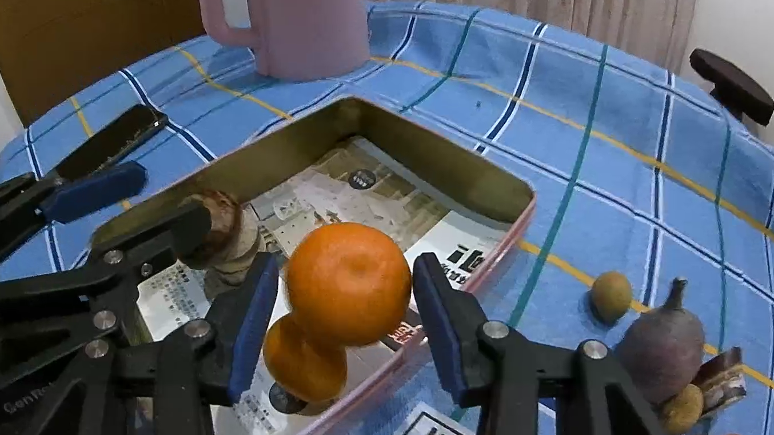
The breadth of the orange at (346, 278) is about 4.0 cm.
